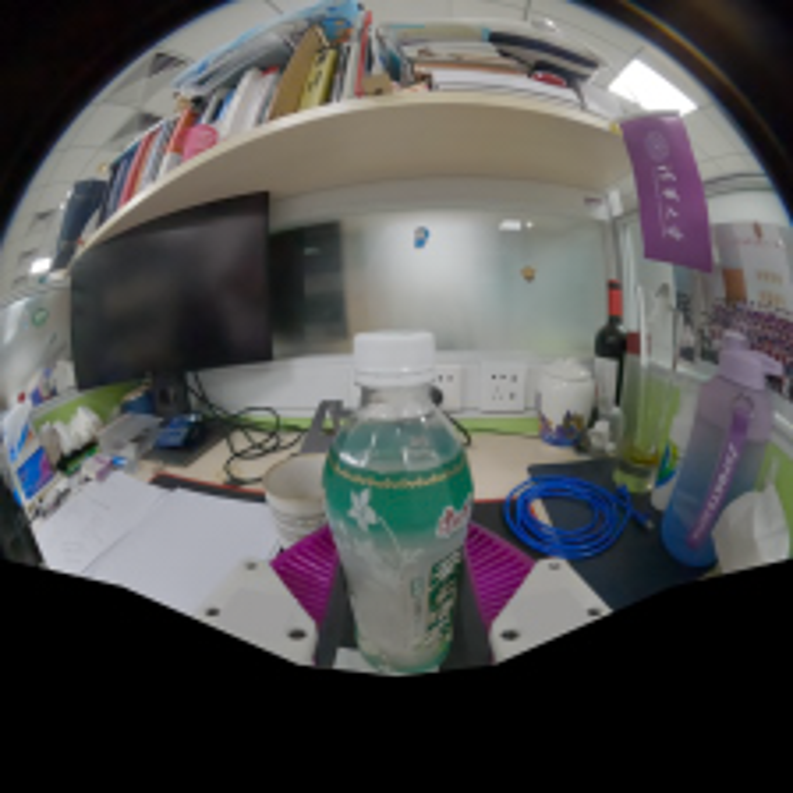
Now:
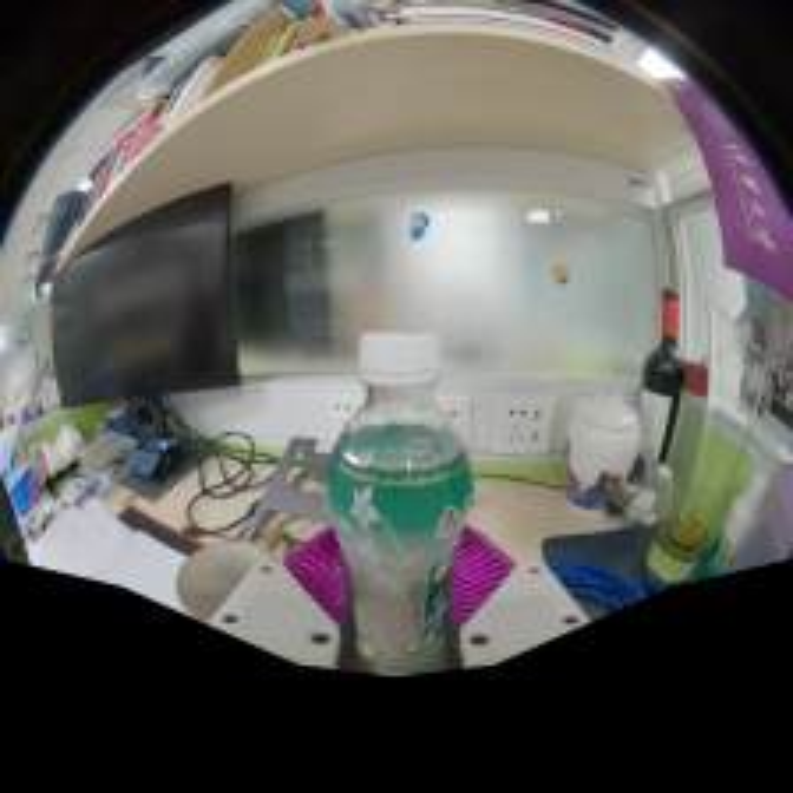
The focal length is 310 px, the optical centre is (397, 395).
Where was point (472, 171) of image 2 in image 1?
[462, 196]
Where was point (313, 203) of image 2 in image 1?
[335, 215]
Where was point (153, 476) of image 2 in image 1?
[184, 444]
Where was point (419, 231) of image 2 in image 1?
[421, 241]
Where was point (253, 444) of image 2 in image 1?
[277, 416]
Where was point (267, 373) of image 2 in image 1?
[293, 351]
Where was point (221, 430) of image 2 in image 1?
[245, 405]
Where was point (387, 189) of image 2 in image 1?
[397, 207]
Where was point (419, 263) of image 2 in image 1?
[421, 267]
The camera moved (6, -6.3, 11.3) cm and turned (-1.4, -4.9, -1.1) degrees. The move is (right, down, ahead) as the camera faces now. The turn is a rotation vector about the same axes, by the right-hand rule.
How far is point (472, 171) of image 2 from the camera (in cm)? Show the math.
Match in image 1: (462, 196)
Lens distortion: too large to triangulate
Depth ≈ 31.8 cm
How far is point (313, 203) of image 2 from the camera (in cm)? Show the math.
Match in image 1: (335, 215)
Lens distortion: too large to triangulate
Depth ≈ 38.0 cm
